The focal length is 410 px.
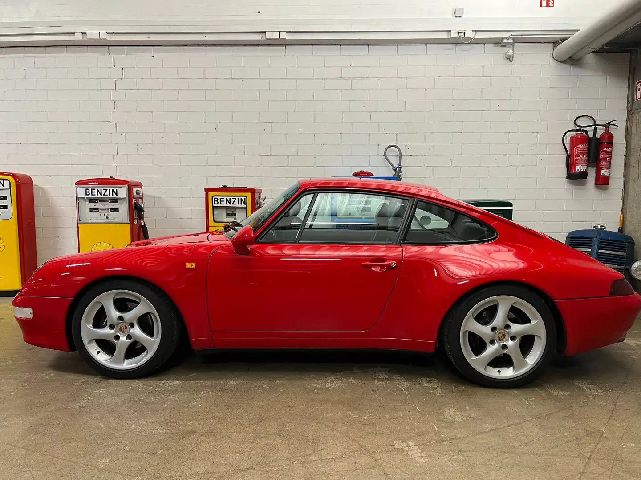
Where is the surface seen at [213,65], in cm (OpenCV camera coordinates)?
(-138, -224, 530)

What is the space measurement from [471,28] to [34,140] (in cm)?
576

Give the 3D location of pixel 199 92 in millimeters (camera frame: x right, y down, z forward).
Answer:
(-1564, -1915, 5336)

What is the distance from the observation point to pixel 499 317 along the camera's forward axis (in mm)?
2463

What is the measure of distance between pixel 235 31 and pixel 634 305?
4.97m

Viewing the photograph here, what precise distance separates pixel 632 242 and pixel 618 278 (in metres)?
2.77

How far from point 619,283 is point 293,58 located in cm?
436

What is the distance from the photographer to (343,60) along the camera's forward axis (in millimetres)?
5234

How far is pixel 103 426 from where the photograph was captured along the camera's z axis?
2.07 meters

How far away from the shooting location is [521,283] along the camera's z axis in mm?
2451

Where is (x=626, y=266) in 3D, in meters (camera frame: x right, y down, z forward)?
(3.45, 0.29, 4.64)

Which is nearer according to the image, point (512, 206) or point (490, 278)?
point (490, 278)

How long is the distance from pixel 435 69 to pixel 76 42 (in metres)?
4.56

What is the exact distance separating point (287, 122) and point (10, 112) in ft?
11.9

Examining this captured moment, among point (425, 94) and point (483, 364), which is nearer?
point (483, 364)

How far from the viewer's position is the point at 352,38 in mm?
5121

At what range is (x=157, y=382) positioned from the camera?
101 inches

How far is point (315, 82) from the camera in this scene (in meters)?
5.29

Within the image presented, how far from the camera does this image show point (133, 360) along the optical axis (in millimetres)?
2598

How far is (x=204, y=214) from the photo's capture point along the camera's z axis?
17.9 feet

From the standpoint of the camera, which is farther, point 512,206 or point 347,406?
point 512,206
